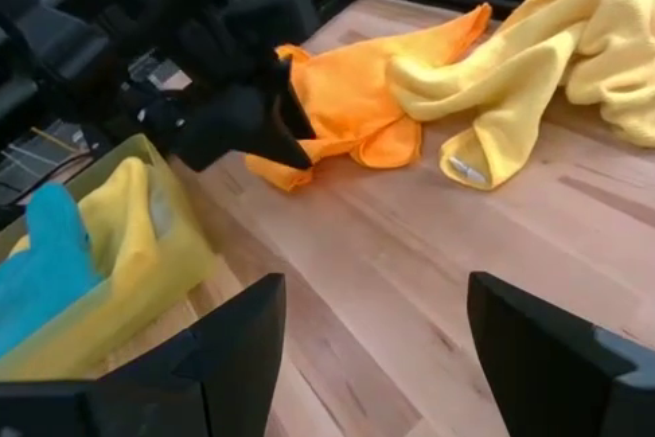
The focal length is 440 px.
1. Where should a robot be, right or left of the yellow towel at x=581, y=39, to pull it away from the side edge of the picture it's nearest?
Left
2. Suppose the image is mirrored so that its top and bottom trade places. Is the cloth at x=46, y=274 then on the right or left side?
Left
